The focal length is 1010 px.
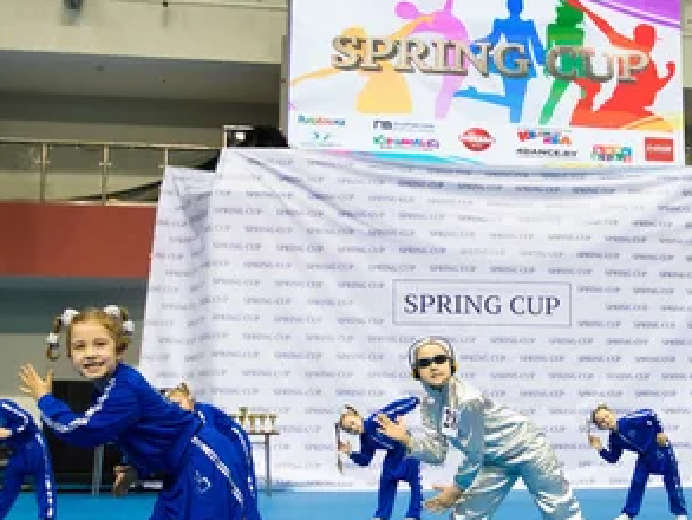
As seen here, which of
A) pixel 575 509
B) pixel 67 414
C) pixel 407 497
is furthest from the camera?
pixel 407 497

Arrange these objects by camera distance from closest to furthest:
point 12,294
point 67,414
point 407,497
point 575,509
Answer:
point 67,414 < point 575,509 < point 407,497 < point 12,294

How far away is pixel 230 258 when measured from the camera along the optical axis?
15.4m

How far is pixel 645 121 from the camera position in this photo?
16.8 metres

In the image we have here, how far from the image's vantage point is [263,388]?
49.3 ft

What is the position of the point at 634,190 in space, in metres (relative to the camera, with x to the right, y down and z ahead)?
(4.70, -1.14, 16.22)

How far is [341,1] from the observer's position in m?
16.6

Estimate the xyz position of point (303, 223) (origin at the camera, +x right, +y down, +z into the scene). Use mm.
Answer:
(-637, -556, 15673)

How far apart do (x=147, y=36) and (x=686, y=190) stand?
9988mm

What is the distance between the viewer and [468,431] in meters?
6.10

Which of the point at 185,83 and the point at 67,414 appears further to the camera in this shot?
the point at 185,83

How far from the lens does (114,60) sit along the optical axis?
1915 centimetres

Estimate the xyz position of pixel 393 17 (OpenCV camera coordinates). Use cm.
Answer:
(78, -393, 1661)

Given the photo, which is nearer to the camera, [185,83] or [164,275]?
[164,275]

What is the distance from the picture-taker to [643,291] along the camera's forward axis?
52.2ft

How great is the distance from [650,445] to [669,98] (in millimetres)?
8270

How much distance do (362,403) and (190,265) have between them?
3.34 m

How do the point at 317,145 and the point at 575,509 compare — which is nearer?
the point at 575,509

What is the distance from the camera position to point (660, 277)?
52.4 ft

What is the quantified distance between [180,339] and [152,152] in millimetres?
3926

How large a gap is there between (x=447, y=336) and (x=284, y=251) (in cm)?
281

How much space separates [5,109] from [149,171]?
16.6ft

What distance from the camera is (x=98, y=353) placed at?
15.6 feet
